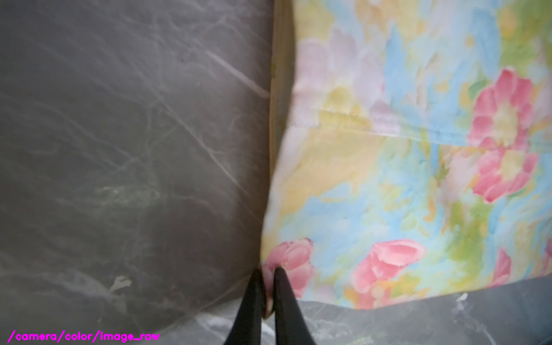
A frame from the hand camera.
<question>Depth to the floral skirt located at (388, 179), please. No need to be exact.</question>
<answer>10 cm</answer>
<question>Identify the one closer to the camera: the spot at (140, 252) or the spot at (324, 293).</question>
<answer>The spot at (140, 252)</answer>
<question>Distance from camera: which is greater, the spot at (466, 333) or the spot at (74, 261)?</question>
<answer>The spot at (466, 333)</answer>
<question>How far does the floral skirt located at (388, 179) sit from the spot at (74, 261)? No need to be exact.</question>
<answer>14 cm</answer>
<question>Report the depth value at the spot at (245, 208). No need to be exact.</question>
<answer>9 cm</answer>
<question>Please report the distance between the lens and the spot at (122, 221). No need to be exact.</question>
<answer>7 cm</answer>
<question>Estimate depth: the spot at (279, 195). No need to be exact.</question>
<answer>9 cm</answer>
